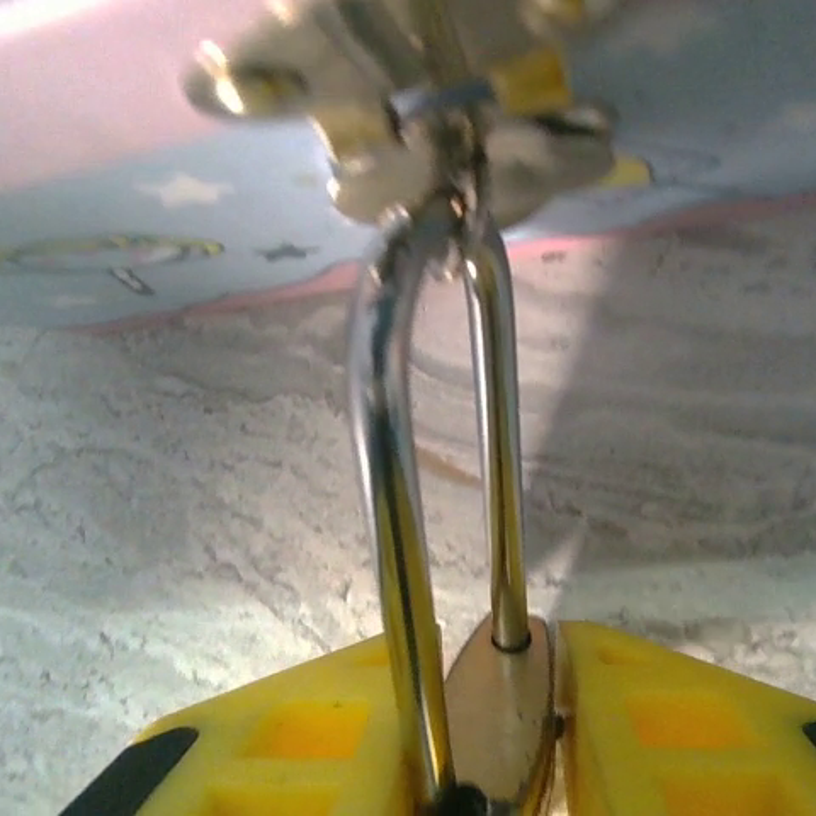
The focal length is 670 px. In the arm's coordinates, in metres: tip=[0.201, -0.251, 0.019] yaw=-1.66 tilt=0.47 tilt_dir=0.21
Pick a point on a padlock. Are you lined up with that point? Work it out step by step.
Padlock: at (505, 704)
Spot straight below the gripper: (493, 660)
Gap right in the image ≈ 0.004 m
Gap up in the image ≈ 0.003 m
Image right, in the arm's axes = (cos(yaw), sin(yaw)) = (cos(-1.66), sin(-1.66)) = (-0.089, -0.996)
Image up, in the arm's axes = (-sin(yaw), cos(yaw)) = (0.996, -0.089)
Move = gap right * image right + gap up * image up = 0.004 * (-0.089, -0.996) + 0.003 * (0.996, -0.089) = (0.003, -0.004) m
Target = tip + move = (0.201, -0.251) + (0.003, -0.004) = (0.204, -0.255) m
Distance to move = sqrt(0.003^2 + (-0.004)^2) = 0.005 m
Lined up (within 0.02 m)? 0.005 < 0.02, so yes
